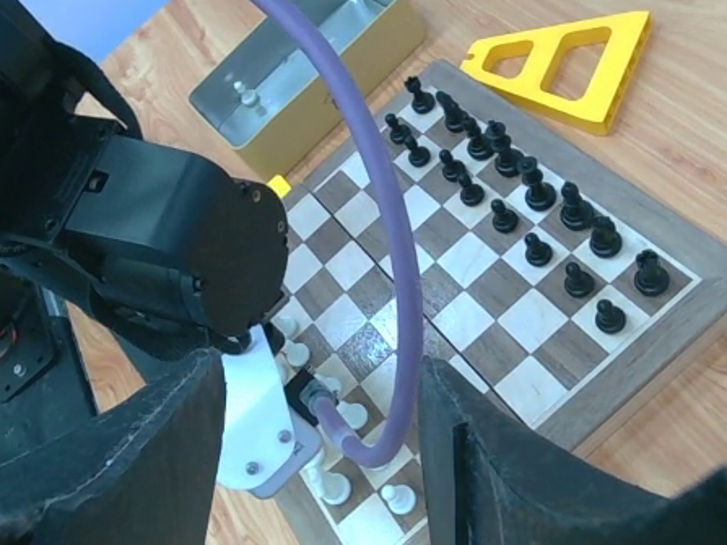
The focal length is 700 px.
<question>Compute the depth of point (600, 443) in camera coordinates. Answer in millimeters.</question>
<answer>370 mm</answer>
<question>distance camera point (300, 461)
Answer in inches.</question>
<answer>12.5 in</answer>
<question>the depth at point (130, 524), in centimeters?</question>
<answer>8.5 cm</answer>
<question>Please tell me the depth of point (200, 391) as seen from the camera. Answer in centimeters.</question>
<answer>12.6 cm</answer>
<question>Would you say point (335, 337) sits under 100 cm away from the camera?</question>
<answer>yep</answer>
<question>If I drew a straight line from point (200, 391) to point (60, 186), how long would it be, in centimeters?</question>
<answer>14.1 cm</answer>
